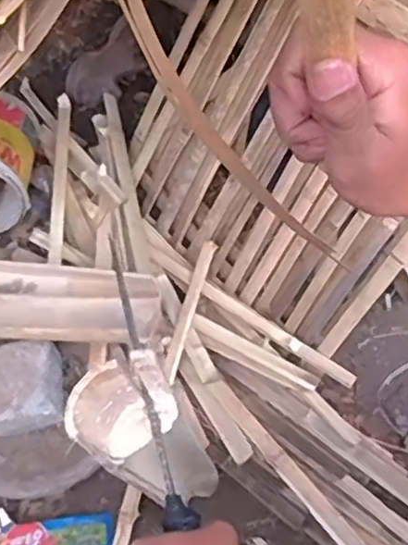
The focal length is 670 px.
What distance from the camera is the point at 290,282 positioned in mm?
1011

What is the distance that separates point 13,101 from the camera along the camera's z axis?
114.4 cm

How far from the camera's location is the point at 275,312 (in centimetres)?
101.2

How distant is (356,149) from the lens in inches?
11.58

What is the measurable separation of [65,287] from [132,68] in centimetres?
48.9

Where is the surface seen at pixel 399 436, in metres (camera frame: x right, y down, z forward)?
(0.272, 0.225, 0.937)

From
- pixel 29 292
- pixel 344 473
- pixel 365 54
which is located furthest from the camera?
pixel 29 292

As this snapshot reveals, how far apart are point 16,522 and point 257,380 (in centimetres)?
36.3

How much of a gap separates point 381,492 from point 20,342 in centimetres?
51.5

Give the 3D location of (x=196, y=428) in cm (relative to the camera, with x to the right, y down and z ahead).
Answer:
(-0.9, 21.3, 95.0)

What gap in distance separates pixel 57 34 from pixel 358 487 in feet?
3.603

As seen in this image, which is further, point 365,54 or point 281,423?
point 281,423

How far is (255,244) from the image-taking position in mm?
1007

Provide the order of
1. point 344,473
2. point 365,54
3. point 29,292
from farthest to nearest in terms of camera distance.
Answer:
1. point 29,292
2. point 344,473
3. point 365,54

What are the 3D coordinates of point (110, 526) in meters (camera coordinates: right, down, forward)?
(-0.117, 0.319, 0.890)

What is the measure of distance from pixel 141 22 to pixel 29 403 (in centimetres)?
59.8

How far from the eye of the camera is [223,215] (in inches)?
42.10

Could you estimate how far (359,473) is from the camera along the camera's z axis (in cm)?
89.8

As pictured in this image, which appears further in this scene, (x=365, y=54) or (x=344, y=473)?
(x=344, y=473)

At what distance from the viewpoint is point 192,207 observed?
1078mm

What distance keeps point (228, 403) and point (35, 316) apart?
0.957 feet

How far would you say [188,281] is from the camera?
1.032m
